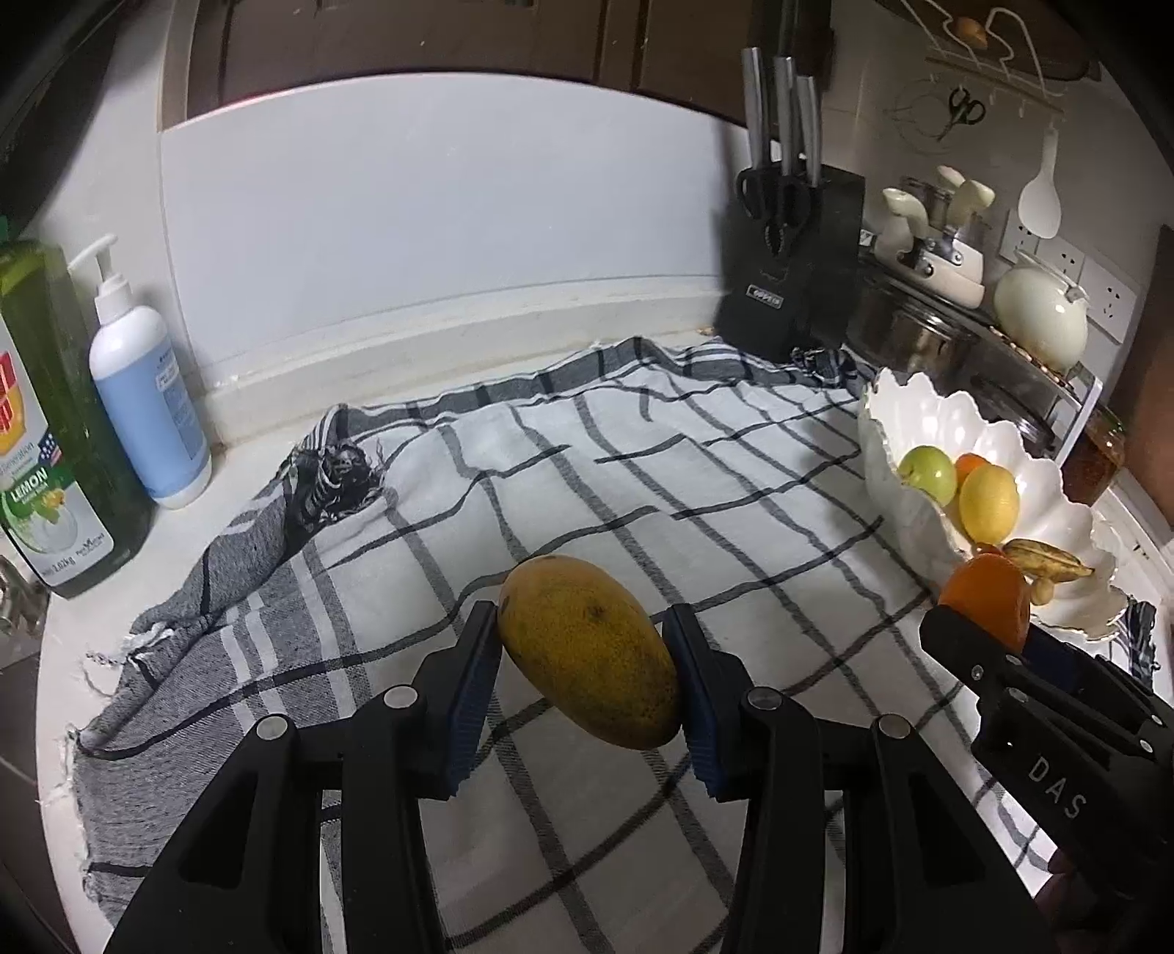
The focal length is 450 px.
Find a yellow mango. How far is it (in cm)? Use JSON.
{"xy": [588, 650], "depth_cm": 8.9}
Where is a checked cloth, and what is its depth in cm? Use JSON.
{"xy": [514, 478], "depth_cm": 26.0}
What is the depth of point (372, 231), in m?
0.254
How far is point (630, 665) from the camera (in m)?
0.086
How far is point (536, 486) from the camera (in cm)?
25.8
